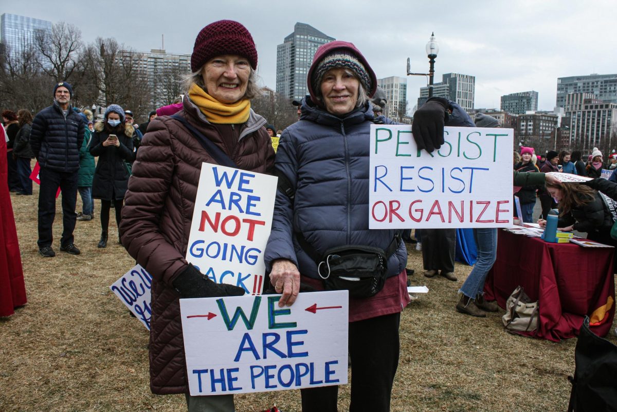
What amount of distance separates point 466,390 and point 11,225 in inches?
157

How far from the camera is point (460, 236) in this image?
23.4 ft

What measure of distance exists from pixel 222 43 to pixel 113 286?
240cm

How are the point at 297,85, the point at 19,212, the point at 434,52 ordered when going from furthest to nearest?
1. the point at 297,85
2. the point at 434,52
3. the point at 19,212

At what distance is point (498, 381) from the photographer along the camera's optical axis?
3.37 m

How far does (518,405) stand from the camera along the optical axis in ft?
10.0

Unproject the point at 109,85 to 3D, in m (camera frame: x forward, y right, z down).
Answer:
(38.25, -16.49, -9.94)

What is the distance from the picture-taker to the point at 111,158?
260 inches

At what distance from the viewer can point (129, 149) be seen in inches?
260

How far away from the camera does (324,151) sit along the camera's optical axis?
186 centimetres

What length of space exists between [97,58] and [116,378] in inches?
1774

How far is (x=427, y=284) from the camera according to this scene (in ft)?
19.6

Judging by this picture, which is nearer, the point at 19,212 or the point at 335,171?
the point at 335,171

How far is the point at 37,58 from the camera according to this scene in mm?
45844

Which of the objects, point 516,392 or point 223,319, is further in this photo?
point 516,392

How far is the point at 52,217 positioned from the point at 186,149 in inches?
211

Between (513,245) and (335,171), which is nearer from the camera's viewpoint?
(335,171)

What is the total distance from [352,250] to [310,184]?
0.31 metres

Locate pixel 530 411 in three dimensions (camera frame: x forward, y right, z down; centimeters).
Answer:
(298, 143, 133)

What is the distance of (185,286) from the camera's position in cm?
163

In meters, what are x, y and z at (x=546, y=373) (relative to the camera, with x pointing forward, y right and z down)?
(3.53, 1.81, 1.27)

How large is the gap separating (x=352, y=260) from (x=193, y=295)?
1.94 ft

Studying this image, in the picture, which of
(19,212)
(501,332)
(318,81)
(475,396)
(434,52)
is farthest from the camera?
(434,52)
